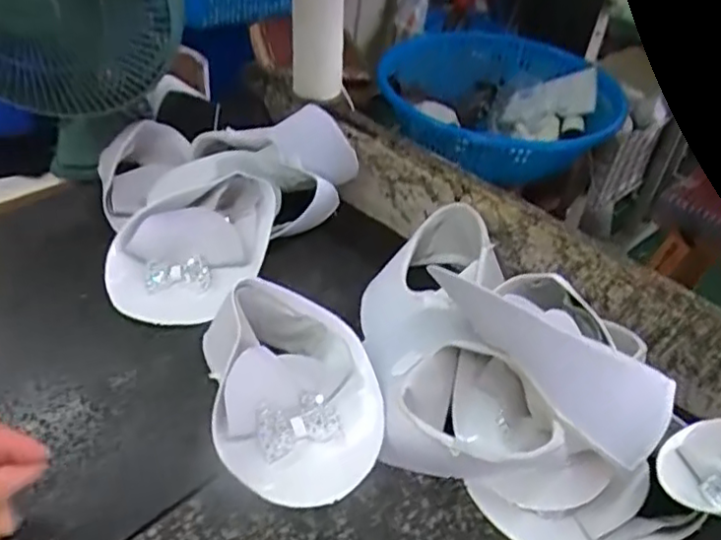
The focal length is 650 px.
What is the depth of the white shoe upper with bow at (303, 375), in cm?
46.4
